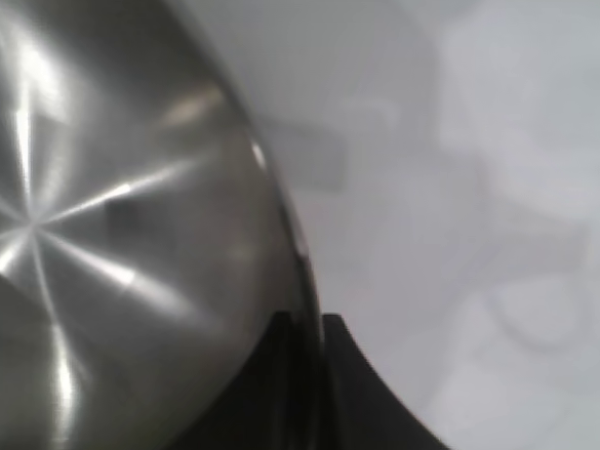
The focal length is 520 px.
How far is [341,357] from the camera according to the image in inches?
3.90

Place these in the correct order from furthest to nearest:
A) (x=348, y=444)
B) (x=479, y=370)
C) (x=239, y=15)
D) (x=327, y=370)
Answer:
(x=479, y=370) > (x=239, y=15) > (x=327, y=370) > (x=348, y=444)

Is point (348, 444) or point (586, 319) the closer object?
point (348, 444)

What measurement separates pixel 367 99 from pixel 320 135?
2.0cm

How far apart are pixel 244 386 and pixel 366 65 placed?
121 millimetres

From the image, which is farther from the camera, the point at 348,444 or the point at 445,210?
the point at 445,210

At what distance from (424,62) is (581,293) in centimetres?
10.2

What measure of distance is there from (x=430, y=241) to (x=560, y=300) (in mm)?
53

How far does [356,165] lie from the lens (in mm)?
182

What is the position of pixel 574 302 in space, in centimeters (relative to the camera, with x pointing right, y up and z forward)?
(10.1, -2.9, 19.3)

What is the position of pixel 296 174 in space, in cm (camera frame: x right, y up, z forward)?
(-0.1, 1.8, 18.5)

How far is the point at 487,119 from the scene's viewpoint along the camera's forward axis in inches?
6.98

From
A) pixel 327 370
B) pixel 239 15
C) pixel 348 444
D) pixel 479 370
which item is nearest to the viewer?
pixel 348 444

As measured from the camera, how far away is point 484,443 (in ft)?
0.691

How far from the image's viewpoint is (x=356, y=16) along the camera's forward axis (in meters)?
0.170

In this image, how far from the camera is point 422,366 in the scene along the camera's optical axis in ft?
0.666

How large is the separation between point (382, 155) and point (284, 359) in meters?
0.102

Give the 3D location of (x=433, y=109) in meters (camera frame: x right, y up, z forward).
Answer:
(0.045, 0.039, 0.177)

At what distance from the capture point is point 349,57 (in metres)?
0.173

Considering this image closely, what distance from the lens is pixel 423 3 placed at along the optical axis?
169mm

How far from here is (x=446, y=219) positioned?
0.186m

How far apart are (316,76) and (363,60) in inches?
0.64

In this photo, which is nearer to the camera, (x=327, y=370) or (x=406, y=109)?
(x=327, y=370)
